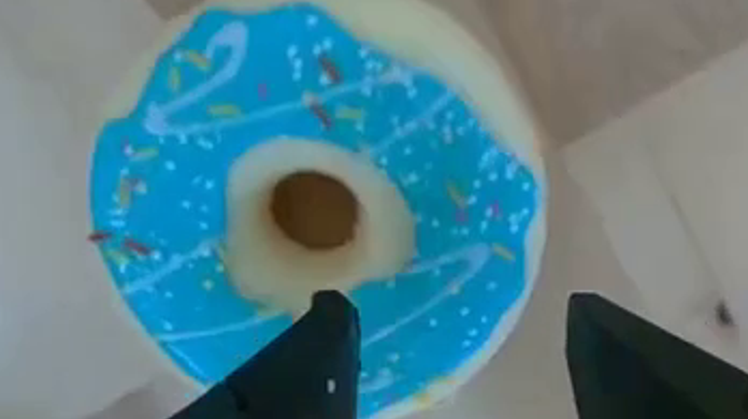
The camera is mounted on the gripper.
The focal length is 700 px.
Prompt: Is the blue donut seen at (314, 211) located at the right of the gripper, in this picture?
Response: Nope

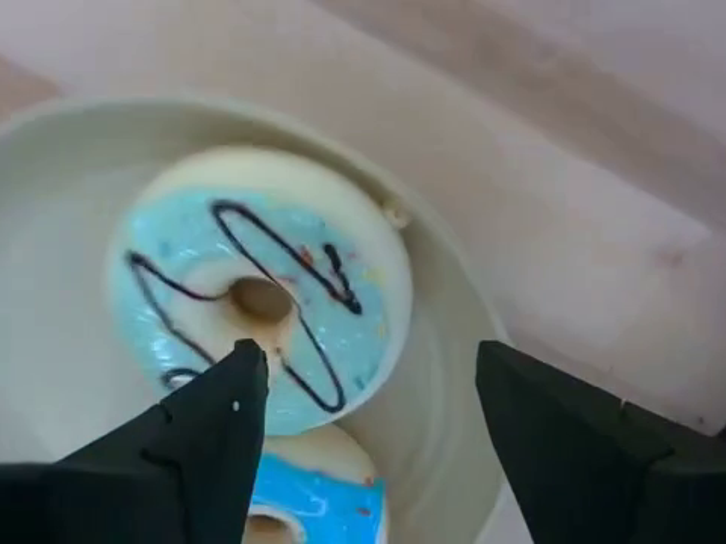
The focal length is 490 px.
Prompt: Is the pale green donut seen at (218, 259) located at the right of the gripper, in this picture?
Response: Nope

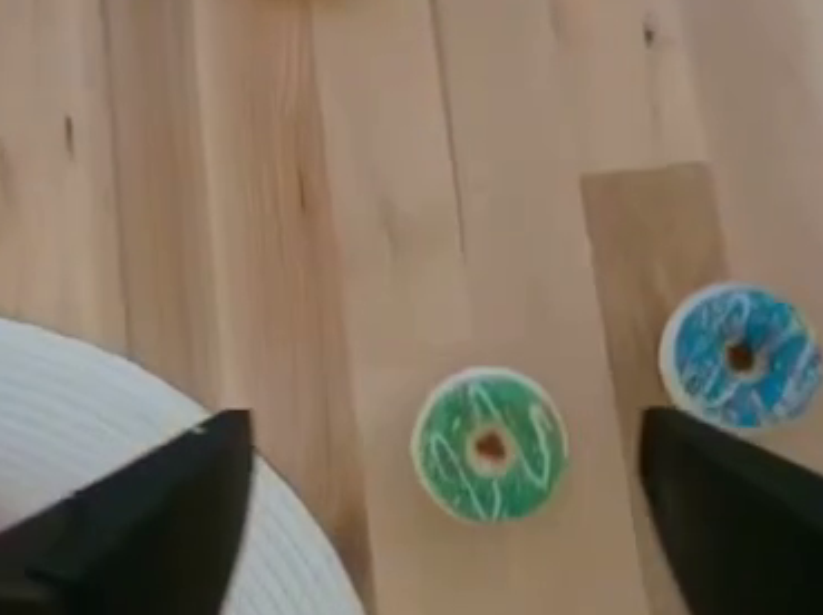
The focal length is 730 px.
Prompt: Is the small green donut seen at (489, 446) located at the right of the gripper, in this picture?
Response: Yep

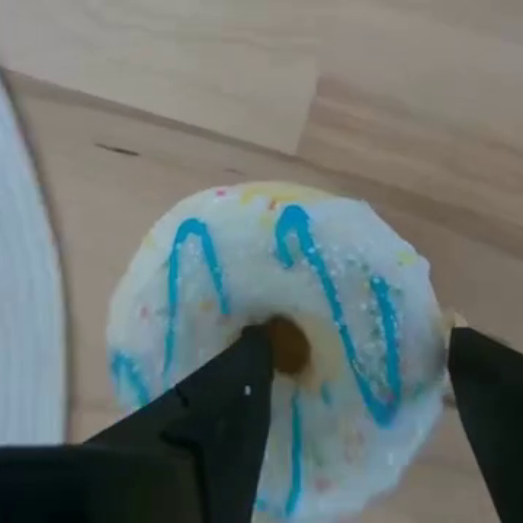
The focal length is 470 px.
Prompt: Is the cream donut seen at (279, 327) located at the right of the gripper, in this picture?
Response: Nope

